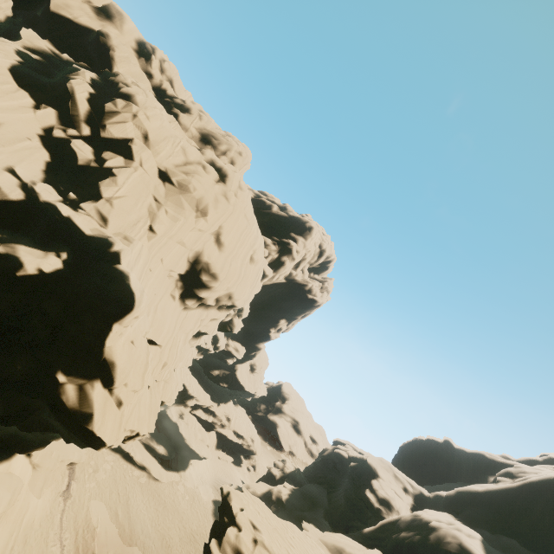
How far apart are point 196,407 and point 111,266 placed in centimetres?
4593

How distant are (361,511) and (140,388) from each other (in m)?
41.6

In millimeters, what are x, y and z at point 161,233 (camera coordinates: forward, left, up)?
(16594, 6923, 2619)

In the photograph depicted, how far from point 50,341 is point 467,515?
159ft

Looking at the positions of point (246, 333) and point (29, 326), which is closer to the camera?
point (29, 326)

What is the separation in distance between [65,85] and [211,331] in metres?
21.2

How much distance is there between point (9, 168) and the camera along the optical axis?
12.1m

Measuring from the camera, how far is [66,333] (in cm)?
1041

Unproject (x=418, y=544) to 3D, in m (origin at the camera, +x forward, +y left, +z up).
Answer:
(28.23, -14.43, -27.22)

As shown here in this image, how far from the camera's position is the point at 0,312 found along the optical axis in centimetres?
923

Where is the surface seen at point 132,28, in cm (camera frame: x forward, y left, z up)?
(3319, 1727, 2971)

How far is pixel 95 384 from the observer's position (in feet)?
33.2

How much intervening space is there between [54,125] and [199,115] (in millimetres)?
20743

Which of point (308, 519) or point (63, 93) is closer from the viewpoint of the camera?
point (63, 93)

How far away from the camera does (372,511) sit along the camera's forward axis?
36438mm

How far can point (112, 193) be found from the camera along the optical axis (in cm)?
1482

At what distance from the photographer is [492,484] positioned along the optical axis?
39500mm

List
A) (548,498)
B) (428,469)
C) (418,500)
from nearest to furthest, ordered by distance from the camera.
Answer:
(548,498), (418,500), (428,469)

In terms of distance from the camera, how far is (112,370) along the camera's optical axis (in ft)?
34.7

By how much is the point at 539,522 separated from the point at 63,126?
60239mm

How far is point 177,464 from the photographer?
40.0 m

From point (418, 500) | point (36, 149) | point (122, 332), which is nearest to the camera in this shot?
point (122, 332)

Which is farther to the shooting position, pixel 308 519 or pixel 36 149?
pixel 308 519
